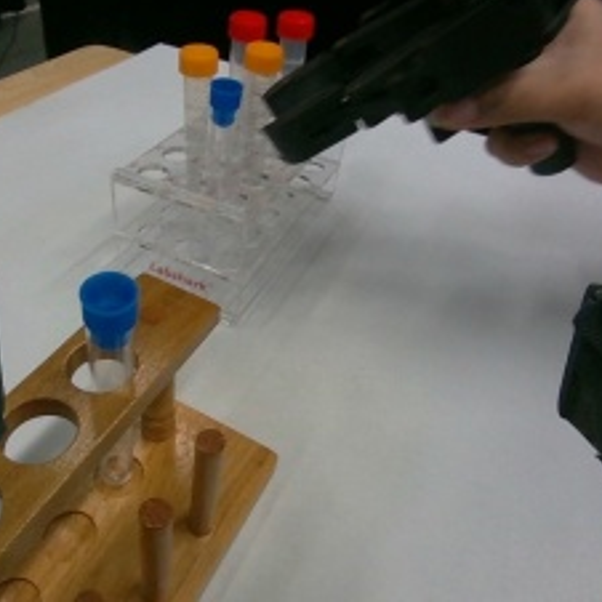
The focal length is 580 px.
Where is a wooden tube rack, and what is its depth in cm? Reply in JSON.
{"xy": [59, 550], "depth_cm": 21.0}
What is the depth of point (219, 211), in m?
0.283
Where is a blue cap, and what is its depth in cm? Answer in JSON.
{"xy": [110, 291], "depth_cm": 16.5}
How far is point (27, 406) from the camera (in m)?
0.174
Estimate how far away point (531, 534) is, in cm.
24.2
